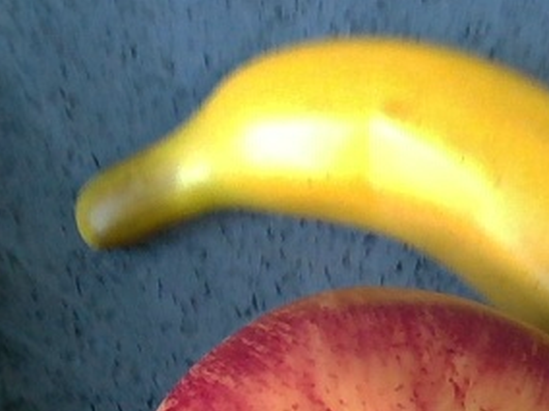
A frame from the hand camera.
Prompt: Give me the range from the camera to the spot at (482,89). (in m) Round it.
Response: 0.15 m

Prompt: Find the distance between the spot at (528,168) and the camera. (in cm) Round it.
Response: 14 cm

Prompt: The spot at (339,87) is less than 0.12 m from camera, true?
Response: no

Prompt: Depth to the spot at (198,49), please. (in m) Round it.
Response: 0.20 m

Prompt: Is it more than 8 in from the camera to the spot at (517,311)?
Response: no

